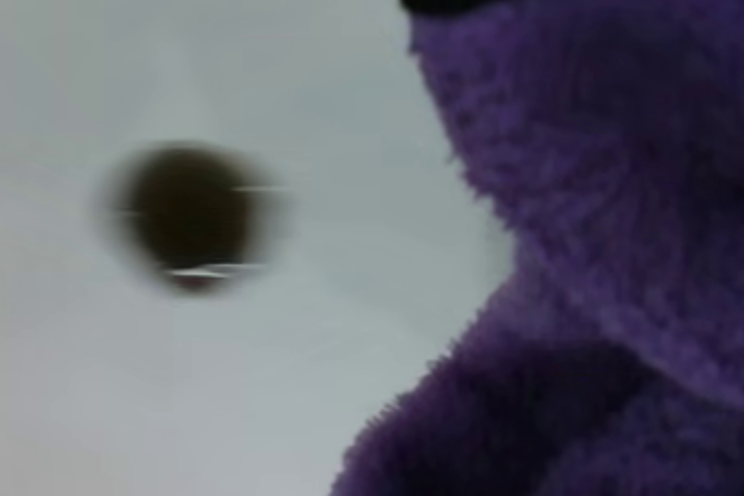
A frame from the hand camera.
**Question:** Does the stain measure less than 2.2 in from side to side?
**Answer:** yes

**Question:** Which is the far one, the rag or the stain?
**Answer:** the stain

